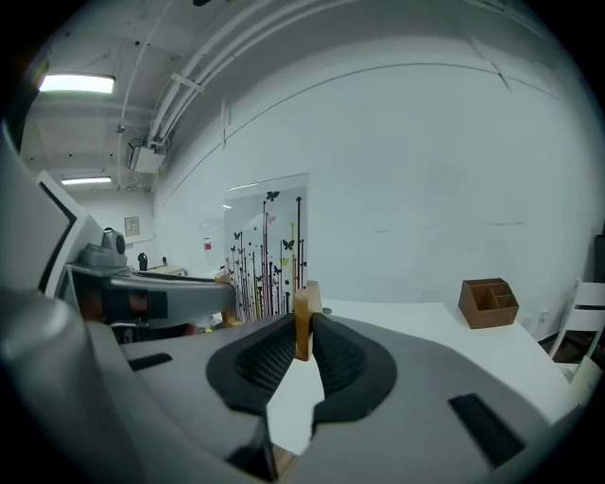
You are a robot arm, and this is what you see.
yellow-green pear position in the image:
no yellow-green pear visible
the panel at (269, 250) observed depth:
11.4 centimeters
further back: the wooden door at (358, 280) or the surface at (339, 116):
not visible
